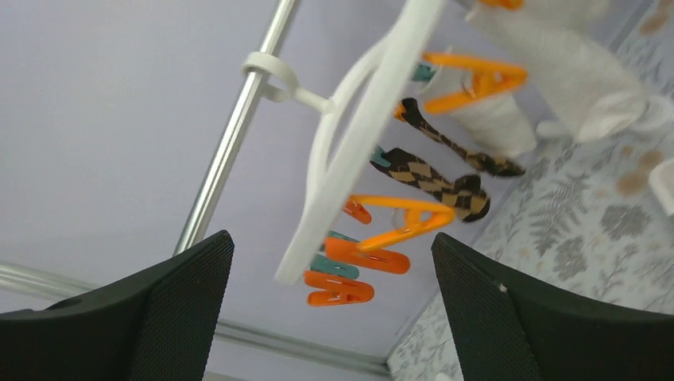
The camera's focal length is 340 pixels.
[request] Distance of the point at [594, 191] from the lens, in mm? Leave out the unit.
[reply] 546
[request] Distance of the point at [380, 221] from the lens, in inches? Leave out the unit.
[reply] 27.4
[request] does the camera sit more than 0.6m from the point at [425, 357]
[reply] Yes.
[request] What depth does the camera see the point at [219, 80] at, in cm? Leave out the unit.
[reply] 54.4
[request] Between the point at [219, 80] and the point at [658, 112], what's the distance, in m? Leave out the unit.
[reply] 0.649
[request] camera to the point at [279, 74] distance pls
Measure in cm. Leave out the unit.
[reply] 30.0
